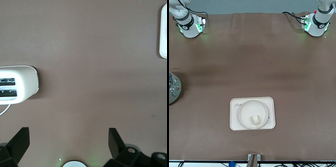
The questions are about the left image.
depth at pixel (5, 155) (cm) ... 10.0
distance from camera to pixel (28, 140) (cm) ... 15.8
Euclidean pixel (77, 108)–pixel (67, 105) (cm) ... 5.0
pixel (67, 105) z distance from camera (cm) ... 64.4
